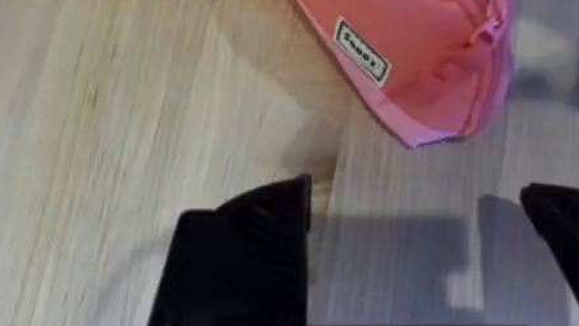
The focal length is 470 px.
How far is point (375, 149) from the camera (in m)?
0.268
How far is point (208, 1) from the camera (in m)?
0.289
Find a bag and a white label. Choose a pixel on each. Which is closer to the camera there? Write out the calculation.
Bag: pixel (411, 25), depth ≈ 20.5 cm
White label: pixel (362, 54), depth ≈ 23.8 cm
Comparison: 20.5 < 23.8
Closer to the camera: bag
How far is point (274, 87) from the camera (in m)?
0.277
